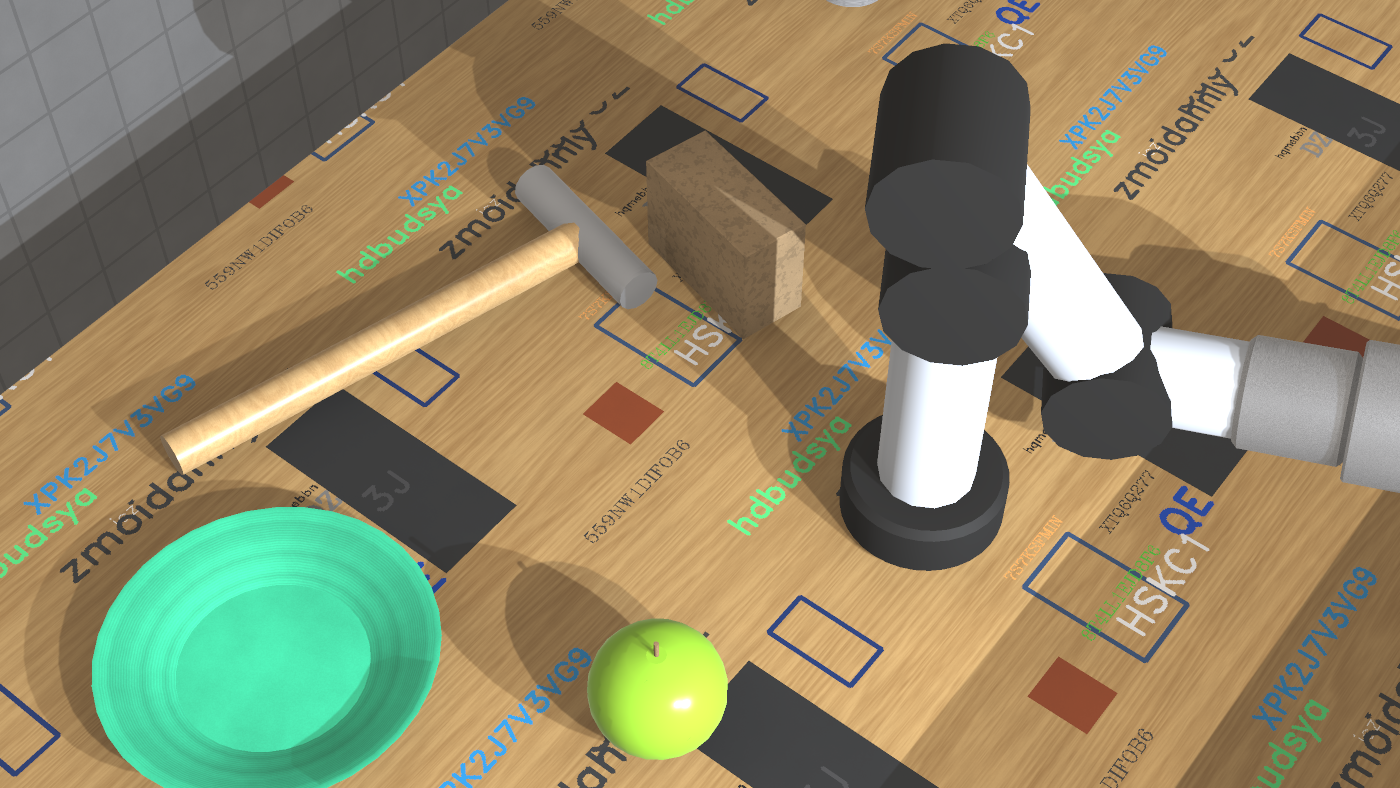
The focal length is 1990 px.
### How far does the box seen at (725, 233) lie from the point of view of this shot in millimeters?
1107 mm

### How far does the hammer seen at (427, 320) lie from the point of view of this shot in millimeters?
1131 mm

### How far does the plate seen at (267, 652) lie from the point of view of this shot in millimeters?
1015 mm

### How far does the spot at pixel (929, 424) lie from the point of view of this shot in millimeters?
980 mm

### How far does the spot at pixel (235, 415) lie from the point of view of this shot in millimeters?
1085 mm

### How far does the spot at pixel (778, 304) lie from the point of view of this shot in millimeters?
1149 mm

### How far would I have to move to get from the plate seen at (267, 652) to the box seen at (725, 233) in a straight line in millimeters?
336 mm

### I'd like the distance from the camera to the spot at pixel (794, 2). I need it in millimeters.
1338 mm

